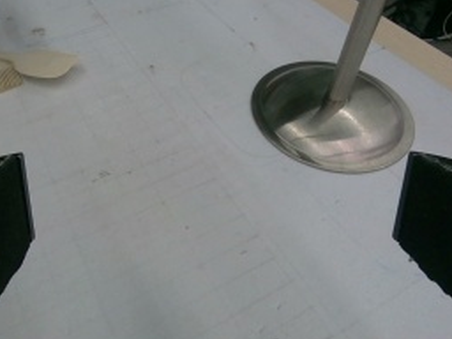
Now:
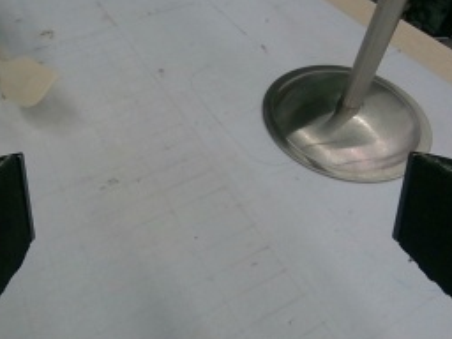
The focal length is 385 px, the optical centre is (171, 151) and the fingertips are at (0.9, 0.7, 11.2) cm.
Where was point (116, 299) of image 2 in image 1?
[108, 287]
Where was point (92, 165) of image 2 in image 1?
[84, 158]
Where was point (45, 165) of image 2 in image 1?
[37, 158]
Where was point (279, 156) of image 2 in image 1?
[268, 148]
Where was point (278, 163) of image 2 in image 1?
[266, 155]
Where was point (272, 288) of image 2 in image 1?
[261, 275]
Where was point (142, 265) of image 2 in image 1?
[133, 255]
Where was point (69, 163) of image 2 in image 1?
[61, 156]
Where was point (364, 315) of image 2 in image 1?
[350, 299]
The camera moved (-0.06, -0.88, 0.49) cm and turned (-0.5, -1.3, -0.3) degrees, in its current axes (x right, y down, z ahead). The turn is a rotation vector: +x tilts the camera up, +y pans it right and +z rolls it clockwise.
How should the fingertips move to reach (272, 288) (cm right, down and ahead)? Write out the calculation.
Same point in image 1: (261, 275)
Lens distortion: small
Corrected for the turn = (261, 275) rotated by (0.5, 1.3, 0.3) degrees = (269, 272)
Parallax in y = 272 − 288 = -16 px
Pixels from centre = 272 − 151 = 121 px
Depth = (focal length × move down − pixels from centre × move ahead) / parallax = (385 × (-0.88) − 121 × 0.49) / (-16) = (-338.8 − 59.29) / (-16) = -398.09 / (-16) = 24.9 cm
Right of the camera ≈ 6.6 cm
Down from the camera ≈ 9.0 cm
From the fingertips = (right, down, depth) − fingertips = (6.6, 9.0, 24.9) − (0.9, 0.7, 11.2) = (5.7, 8.3, 13.7) cm
Between the fingers? no
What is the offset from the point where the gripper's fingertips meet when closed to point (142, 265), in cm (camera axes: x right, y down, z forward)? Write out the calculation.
Same point in image 1: (133, 255)
Lens distortion: small
Corrected for the turn = (133, 255) rotated by (0.5, 1.3, 0.3) degrees = (141, 251)
Parallax in y = 251 − 265 = -14 px
Pixels from centre = 251 − 151 = 100 px
Depth = (focal length × move down − pixels from centre × move ahead) / parallax = (385 × (-0.88) − 100 × 0.49) / (-14) = (-338.8 − 49) / (-14) = -387.8 / (-14) = 27.7 cm
Right of the camera = (x − centre x) × depth / focal length = (142 − 171) × 27.7 / 385 = -2.1 cm
Down from the camera = (y − centre y) × depth / focal length = (265 − 151) × 27.7 / 385 = 8.2 cm
From the fingertips = (right, down, depth) − fingertips = (-2.1, 8.2, 27.7) − (0.9, 0.7, 11.2) = (-3.0, 7.5, 16.5) cm
Between the fingers? no
